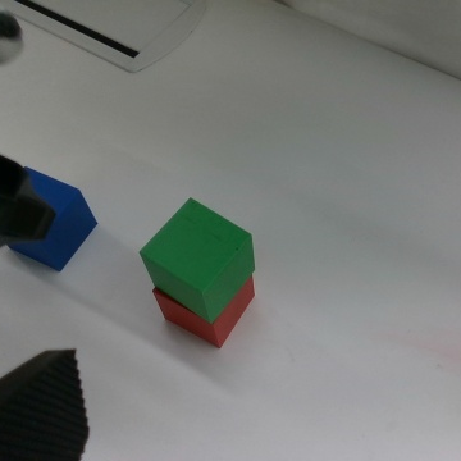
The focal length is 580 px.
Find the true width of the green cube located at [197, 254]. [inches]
about 2.6 inches
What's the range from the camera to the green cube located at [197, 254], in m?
about 0.364 metres
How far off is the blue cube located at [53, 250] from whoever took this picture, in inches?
about 17.7 inches
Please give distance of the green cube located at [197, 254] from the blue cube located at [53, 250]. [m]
about 0.151 metres
